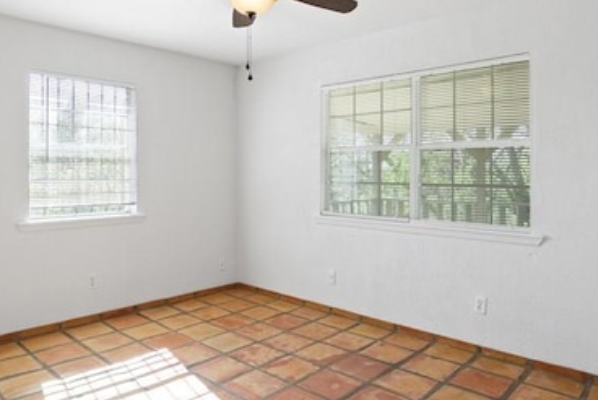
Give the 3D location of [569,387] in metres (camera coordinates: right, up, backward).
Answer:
(1.61, -1.11, -2.99)

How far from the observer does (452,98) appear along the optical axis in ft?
11.9

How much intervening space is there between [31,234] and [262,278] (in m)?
2.24

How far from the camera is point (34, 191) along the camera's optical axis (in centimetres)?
371

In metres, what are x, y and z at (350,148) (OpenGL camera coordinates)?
(0.45, 0.47, -4.30)

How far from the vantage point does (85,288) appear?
13.2 feet

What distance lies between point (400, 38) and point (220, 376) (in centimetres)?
284

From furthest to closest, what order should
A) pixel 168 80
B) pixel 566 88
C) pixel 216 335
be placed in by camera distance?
pixel 168 80 > pixel 216 335 > pixel 566 88

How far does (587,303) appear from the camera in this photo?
9.99ft

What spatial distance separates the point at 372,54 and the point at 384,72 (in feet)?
0.65

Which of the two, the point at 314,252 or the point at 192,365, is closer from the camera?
the point at 192,365

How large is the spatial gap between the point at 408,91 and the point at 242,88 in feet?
6.37

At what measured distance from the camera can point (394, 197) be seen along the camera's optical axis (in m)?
4.04

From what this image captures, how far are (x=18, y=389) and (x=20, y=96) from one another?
2.08 metres

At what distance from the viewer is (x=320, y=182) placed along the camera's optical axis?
4.44 m

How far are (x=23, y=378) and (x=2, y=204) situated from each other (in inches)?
50.6

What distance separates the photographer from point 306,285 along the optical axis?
461 centimetres

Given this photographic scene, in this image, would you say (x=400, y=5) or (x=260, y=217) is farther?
(x=260, y=217)

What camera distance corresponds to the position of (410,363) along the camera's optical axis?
3.32m

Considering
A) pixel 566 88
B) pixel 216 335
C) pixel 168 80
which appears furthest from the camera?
pixel 168 80

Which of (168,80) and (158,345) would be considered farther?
(168,80)

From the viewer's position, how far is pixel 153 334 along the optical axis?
3.81 m

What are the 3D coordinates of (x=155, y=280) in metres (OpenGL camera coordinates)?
(-1.36, -0.75, -4.53)
